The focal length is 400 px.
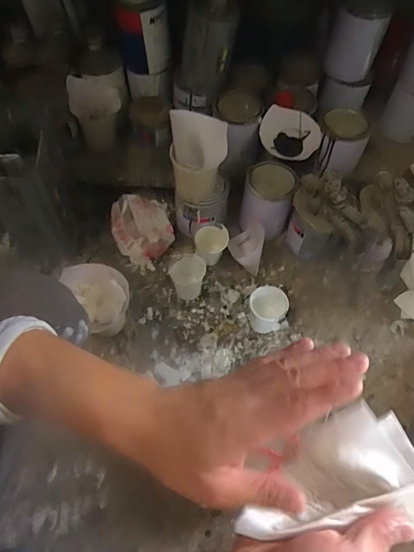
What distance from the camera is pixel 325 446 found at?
0.283m

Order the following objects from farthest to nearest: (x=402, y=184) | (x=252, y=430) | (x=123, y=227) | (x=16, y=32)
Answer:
(x=16, y=32) > (x=123, y=227) > (x=402, y=184) > (x=252, y=430)

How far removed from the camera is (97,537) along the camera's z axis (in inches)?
23.72

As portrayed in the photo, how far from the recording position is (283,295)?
741 millimetres

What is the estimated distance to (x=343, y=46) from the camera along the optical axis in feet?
2.639

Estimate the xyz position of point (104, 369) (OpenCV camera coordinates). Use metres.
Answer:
(-0.081, 0.074, 0.318)

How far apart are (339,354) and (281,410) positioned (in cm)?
5.8

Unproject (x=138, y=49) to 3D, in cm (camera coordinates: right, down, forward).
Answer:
(-14.4, -47.3, 83.4)

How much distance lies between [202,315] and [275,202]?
0.872 feet

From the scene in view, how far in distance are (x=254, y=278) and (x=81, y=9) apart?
69.2 cm

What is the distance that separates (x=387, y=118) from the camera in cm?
93.8

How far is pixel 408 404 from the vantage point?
714 millimetres

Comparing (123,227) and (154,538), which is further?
(123,227)

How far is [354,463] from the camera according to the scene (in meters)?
0.278

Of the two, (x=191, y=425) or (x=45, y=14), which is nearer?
(x=191, y=425)

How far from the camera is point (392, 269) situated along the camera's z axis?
0.730 m

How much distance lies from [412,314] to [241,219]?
0.388m

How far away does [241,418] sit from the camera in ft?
0.836

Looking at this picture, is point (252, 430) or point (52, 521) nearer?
point (252, 430)

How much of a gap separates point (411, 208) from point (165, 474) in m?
0.635

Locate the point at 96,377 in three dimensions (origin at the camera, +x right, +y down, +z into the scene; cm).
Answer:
(-8.5, 7.8, 30.8)

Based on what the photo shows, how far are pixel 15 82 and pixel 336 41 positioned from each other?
2.087 ft

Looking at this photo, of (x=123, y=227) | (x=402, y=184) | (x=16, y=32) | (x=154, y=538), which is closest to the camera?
(x=154, y=538)
